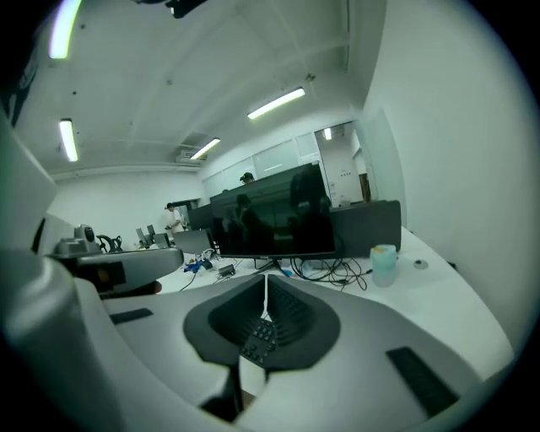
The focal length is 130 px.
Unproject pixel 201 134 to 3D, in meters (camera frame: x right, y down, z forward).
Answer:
(-1.999, -2.306, 3.106)

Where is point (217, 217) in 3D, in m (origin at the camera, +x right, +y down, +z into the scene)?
(-0.296, 0.022, 0.687)

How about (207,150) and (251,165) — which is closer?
(251,165)

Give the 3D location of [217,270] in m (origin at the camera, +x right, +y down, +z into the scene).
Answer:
(-0.336, 0.367, 0.743)

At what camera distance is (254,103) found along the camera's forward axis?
255.2cm

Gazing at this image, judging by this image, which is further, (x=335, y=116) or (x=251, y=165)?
(x=251, y=165)

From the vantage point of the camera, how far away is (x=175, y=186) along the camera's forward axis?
11.887 ft

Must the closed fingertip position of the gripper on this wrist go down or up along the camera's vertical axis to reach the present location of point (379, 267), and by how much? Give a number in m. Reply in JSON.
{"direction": "down", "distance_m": 0.122}

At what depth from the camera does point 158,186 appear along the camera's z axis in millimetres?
3145

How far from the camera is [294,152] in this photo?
2.745 m

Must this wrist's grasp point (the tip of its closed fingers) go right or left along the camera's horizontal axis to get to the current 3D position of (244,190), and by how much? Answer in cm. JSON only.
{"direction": "left", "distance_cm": 11.3}

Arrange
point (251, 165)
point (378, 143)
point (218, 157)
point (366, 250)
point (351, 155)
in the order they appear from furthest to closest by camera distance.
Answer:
point (218, 157)
point (251, 165)
point (351, 155)
point (378, 143)
point (366, 250)

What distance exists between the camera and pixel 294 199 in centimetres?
49.2

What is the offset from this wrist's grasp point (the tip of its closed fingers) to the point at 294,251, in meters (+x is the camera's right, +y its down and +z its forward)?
(0.112, 0.104, 0.405)

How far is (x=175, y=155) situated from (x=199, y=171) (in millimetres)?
1025

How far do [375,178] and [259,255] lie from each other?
2.881 m

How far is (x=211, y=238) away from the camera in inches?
39.72

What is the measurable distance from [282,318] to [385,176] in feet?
8.935

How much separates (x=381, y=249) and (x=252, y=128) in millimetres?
3620

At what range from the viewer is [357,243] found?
0.500 metres

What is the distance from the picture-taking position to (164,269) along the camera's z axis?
0.324 ft

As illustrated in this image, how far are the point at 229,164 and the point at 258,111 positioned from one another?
187.8 centimetres

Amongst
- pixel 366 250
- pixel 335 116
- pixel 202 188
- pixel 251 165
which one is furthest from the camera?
pixel 202 188

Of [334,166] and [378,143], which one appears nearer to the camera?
[378,143]

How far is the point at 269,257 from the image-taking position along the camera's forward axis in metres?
0.568

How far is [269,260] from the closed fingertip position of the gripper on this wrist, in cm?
67.7

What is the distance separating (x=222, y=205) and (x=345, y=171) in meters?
2.919
